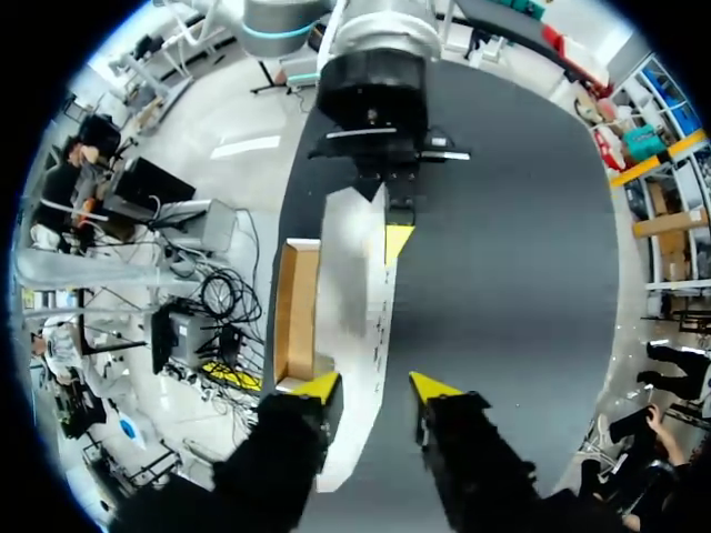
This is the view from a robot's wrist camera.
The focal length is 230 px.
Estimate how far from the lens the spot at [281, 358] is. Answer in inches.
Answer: 11.6
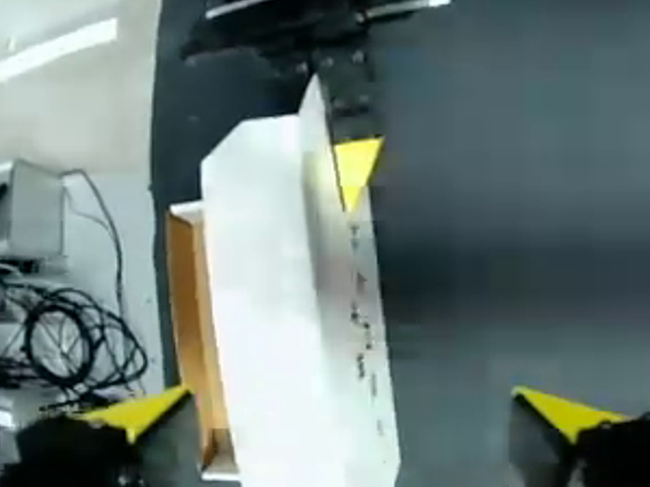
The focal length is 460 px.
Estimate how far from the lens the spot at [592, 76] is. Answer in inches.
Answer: 13.2
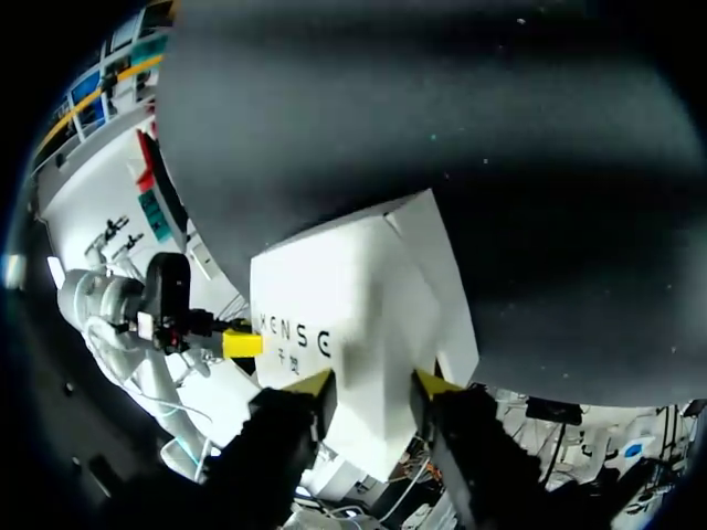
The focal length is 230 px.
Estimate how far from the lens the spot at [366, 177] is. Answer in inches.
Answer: 5.1
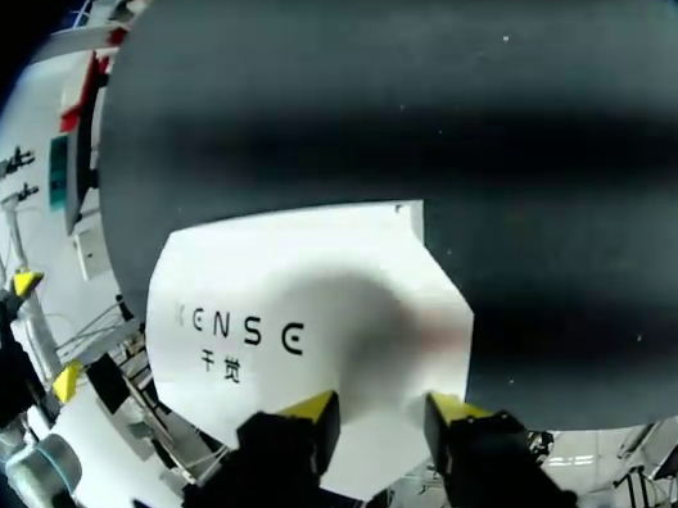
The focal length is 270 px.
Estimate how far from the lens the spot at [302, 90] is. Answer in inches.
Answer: 6.3
